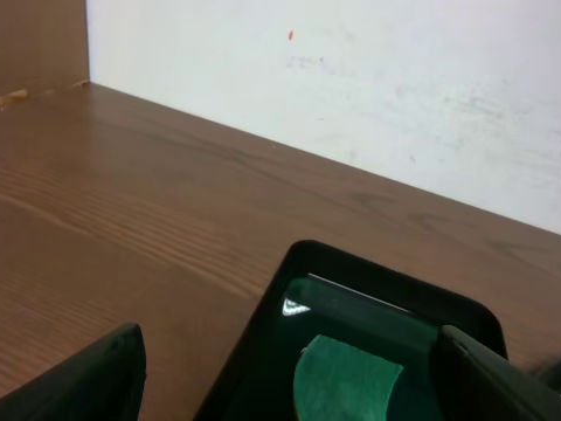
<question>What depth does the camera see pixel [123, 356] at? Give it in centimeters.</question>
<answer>8.1</answer>
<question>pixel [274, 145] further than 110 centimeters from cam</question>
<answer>No.</answer>
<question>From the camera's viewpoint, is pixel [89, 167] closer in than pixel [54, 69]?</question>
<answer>Yes.</answer>
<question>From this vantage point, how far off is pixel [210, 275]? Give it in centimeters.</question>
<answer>34.7</answer>
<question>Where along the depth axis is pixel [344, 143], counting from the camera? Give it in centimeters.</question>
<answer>57.8</answer>
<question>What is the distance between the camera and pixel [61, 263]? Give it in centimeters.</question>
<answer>32.3</answer>
